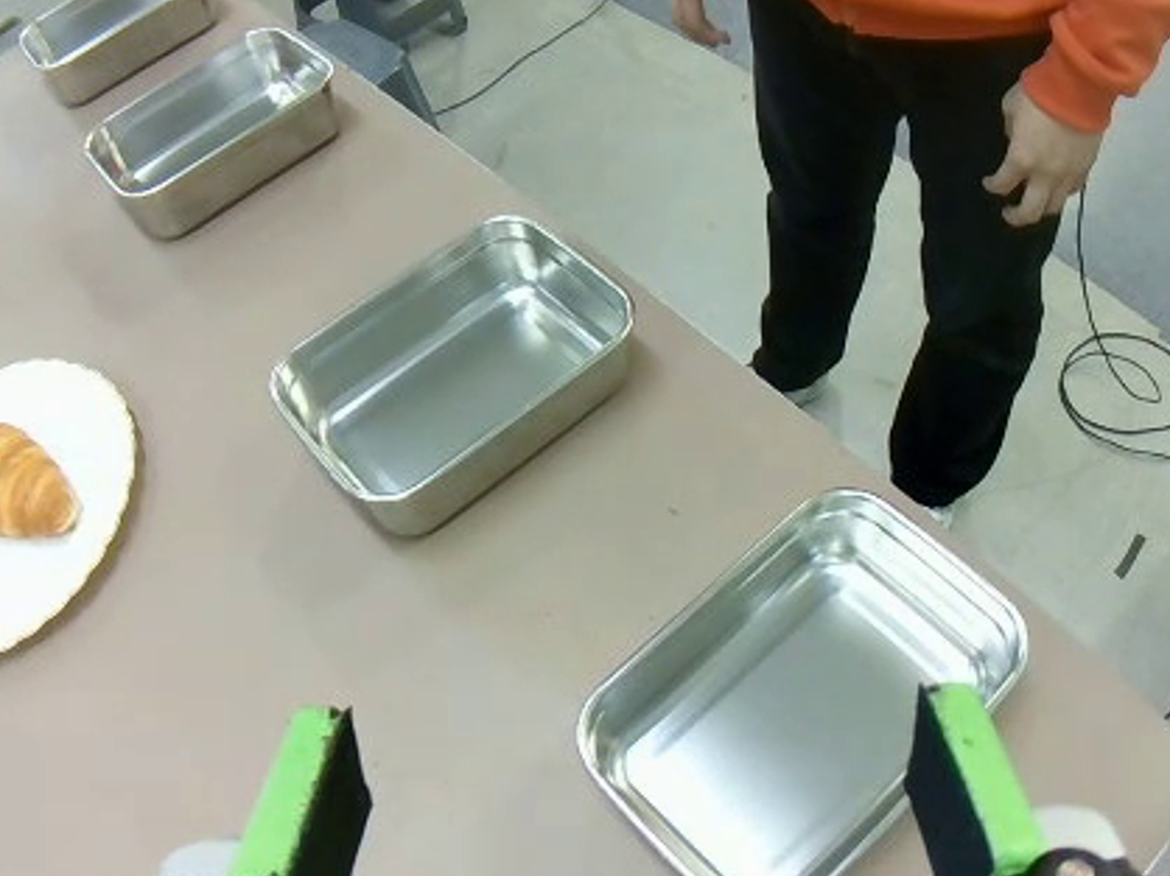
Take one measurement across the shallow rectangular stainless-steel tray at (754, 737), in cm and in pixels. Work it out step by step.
Physical size ~ 18.4 cm
Edges: (655, 845), (948, 553)
Apparent size = sqrt((948 - 655)**2 + (845 - 553)**2) = 414 px
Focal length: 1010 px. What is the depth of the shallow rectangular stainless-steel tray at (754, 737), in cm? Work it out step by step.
Distance = focal length * physical size / apparent size = 1010 * 18.4 / 414 = 44.9 cm
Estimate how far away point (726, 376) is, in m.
0.570
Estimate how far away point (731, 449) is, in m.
0.544
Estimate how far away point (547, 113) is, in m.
2.055
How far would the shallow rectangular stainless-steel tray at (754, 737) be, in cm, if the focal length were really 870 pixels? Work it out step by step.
Distance = focal length * physical size / apparent size = 870 * 18.4 / 414 = 38.7 cm
